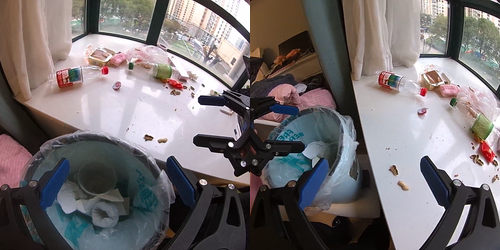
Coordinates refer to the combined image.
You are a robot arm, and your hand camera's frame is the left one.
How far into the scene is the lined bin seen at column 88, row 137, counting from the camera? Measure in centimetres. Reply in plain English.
The image puts the lined bin seen at column 88, row 137 at a depth of 19cm.
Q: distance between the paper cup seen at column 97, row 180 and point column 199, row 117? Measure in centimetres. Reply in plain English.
Measured point to point, the paper cup seen at column 97, row 180 and point column 199, row 117 are 43cm apart.
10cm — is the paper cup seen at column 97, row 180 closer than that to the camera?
No
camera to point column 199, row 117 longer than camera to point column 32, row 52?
Yes
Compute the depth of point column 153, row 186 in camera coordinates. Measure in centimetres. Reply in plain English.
From the lens, point column 153, row 186 is about 17cm away.
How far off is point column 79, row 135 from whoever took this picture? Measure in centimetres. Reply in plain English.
In this image, the depth of point column 79, row 135 is roughly 18cm.
